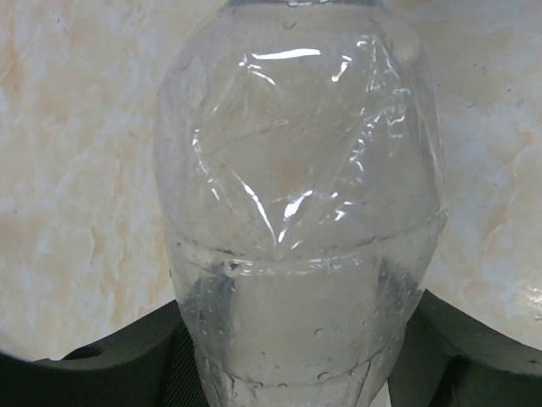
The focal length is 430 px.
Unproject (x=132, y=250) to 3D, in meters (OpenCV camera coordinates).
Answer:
(-0.093, 0.032, 0.301)

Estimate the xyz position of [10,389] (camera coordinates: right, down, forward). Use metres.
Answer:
(-0.023, 0.017, 0.040)

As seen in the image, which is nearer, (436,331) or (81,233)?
(436,331)

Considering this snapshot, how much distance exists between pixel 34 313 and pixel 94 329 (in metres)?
0.063

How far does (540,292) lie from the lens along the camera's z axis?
0.188 m

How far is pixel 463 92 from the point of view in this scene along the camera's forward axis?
0.211 m

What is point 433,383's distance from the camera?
0.282 feet

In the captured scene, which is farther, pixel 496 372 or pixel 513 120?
pixel 513 120

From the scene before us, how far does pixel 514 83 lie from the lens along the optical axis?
7.88 inches

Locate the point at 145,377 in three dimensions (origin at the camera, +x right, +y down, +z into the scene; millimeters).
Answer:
(-18, 26, 64)

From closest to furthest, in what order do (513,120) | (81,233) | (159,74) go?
(513,120) → (159,74) → (81,233)

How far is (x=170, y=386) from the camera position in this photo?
79 mm

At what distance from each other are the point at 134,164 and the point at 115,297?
0.092 metres

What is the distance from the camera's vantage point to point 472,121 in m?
0.208

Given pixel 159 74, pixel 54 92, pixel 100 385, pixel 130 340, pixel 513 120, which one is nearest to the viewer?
pixel 100 385

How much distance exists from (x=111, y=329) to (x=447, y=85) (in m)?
0.263

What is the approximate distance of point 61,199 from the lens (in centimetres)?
33.6

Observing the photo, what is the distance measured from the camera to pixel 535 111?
195 mm

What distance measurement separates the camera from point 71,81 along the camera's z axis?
34.1 cm

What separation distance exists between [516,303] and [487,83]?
4.22 inches

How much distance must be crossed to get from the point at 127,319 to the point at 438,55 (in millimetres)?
252

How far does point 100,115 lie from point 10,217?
0.119 metres

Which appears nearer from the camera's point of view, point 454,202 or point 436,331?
point 436,331
